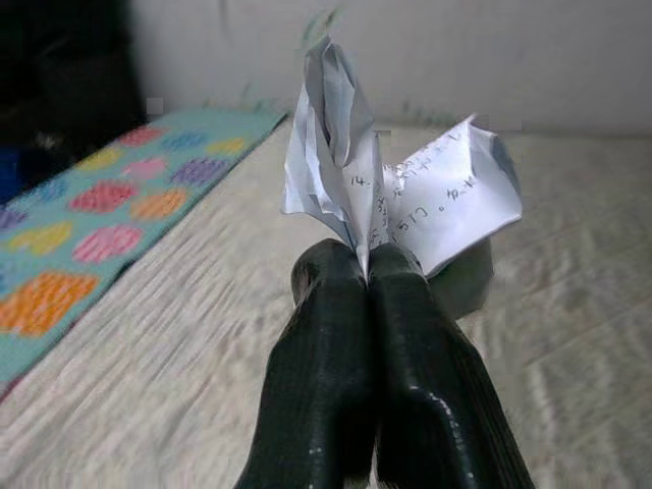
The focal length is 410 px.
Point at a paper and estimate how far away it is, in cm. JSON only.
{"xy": [435, 203], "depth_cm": 12.7}
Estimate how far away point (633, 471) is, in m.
0.435
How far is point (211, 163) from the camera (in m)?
1.096
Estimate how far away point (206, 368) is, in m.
0.562
